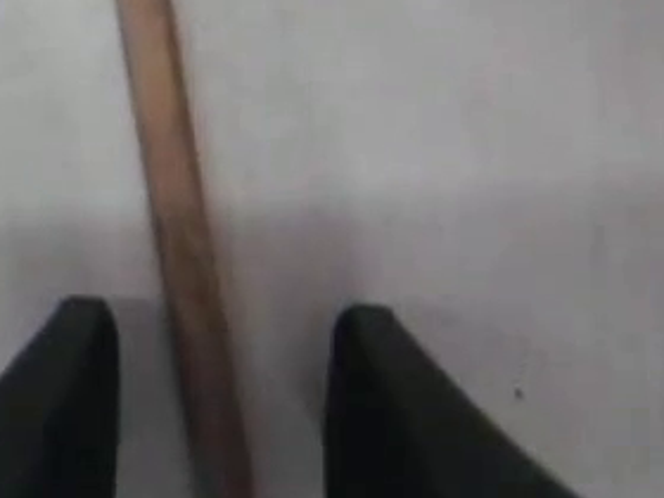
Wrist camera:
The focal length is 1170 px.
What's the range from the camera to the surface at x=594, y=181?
4.8in
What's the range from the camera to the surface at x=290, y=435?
4.9in
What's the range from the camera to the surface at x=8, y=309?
4.7in
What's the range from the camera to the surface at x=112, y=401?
4.3in
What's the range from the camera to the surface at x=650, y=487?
5.0in
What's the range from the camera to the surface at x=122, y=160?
4.6in
